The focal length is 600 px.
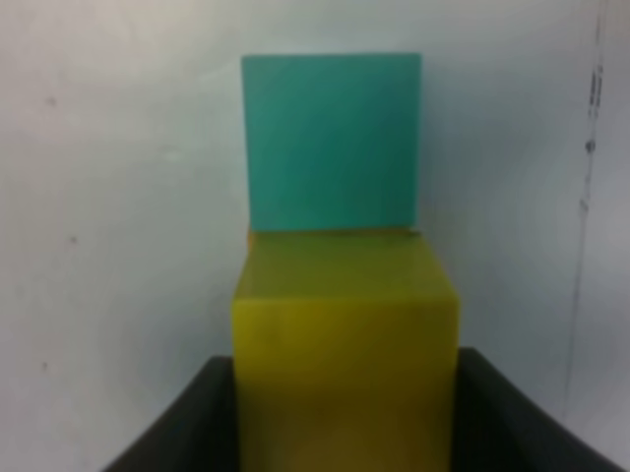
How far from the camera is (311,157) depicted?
15.6 cm

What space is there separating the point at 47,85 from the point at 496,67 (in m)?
0.13

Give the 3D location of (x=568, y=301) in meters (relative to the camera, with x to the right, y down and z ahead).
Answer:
(0.083, 0.021, 0.201)

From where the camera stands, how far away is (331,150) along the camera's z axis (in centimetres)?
15.6

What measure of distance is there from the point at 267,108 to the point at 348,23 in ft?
0.13

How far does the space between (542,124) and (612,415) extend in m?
0.11

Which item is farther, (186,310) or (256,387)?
(186,310)

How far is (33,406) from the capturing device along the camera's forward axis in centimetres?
19.1

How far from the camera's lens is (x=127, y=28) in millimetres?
164

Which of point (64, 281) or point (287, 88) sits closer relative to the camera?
point (287, 88)

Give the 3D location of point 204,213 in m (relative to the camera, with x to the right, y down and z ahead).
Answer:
(-0.034, -0.007, 0.181)

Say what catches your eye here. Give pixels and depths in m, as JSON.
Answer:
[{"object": "yellow block", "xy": [346, 365], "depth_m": 0.117}]

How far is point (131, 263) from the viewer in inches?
7.20

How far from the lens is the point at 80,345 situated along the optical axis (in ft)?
0.61

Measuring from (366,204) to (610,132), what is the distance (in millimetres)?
84

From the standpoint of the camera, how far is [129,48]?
0.17 meters

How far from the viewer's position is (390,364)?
118mm

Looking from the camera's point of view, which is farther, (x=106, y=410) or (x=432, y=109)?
(x=432, y=109)
